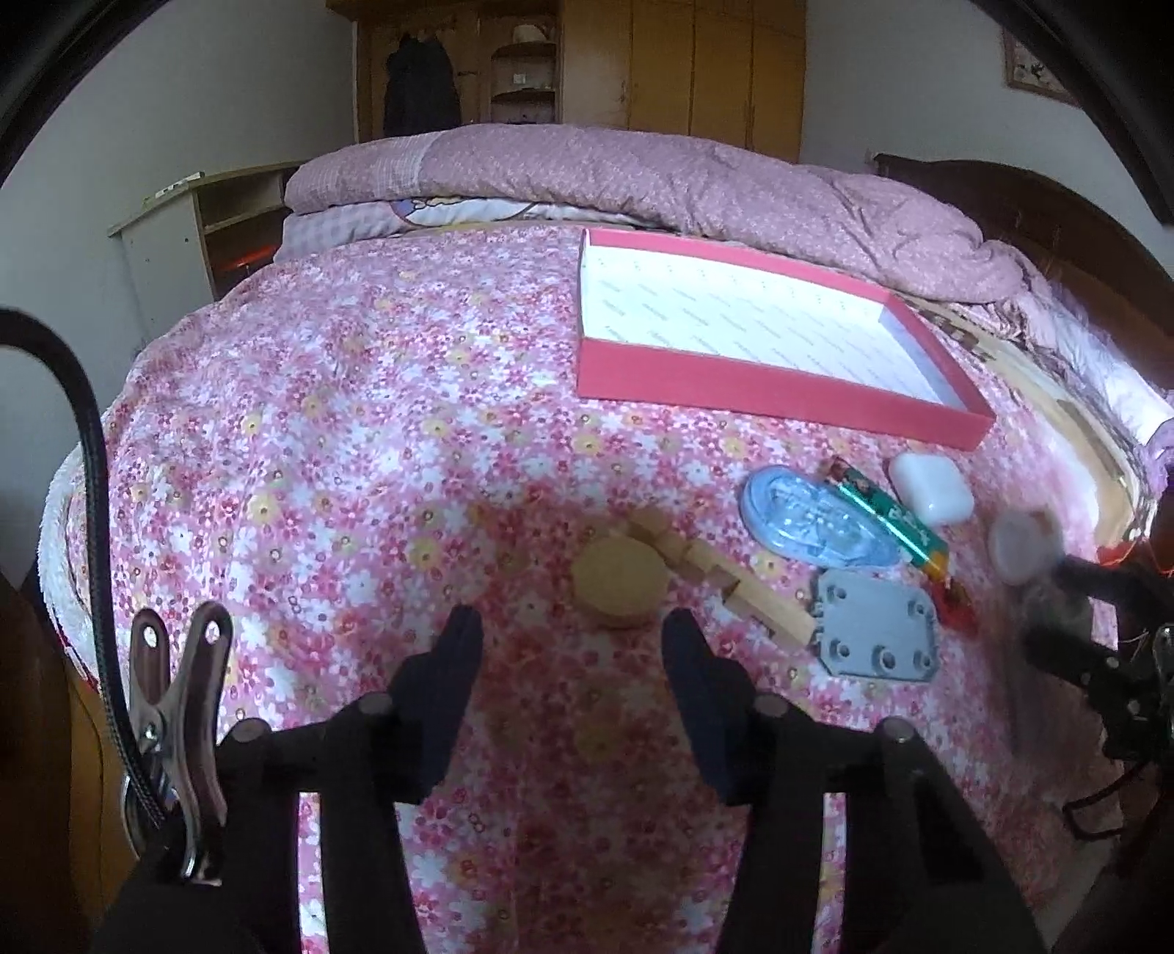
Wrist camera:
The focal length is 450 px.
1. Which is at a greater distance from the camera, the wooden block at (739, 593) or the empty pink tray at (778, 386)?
The empty pink tray
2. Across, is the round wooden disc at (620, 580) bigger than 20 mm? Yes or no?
Yes
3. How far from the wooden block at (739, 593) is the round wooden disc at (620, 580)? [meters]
Around 0.042 m
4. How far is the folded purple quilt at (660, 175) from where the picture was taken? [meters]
Around 0.621 m
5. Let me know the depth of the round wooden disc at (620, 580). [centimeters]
Around 14.4 cm
